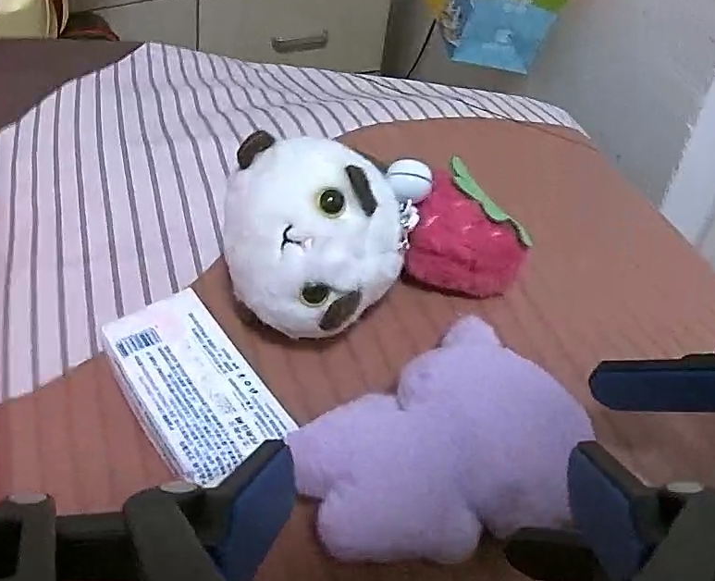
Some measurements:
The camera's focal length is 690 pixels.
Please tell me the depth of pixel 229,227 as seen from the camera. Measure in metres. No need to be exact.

0.24 m

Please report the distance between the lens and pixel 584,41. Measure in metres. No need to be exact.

0.73 m

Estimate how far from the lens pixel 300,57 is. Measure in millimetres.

1107 mm

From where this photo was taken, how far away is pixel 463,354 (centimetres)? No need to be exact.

23 cm

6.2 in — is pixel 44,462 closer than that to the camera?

Nope

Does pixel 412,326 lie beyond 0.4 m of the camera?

Nope

